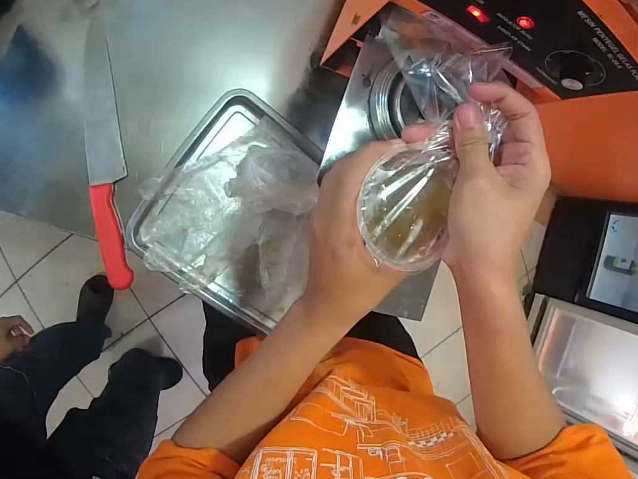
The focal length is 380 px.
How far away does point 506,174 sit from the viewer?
0.760 feet

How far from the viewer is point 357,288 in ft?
0.933

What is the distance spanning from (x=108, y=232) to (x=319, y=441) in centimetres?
33.3

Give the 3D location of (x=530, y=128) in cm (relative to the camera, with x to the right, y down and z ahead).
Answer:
(14.0, -7.9, 22.2)

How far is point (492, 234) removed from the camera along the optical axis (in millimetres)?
230

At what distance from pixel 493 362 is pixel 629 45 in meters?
0.280

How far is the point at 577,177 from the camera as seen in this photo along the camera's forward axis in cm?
139.2

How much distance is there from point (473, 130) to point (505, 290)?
114 mm

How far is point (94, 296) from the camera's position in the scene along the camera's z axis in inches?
42.00

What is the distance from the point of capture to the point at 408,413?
0.368 meters

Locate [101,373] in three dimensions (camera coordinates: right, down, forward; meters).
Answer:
(-0.766, 0.423, 1.089)

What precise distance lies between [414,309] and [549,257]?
4.304 ft

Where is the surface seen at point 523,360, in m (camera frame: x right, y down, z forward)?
(0.160, 0.094, 0.257)

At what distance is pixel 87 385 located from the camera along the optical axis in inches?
39.64

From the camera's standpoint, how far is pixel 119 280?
16.50 inches

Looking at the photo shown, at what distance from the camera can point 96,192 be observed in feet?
1.330
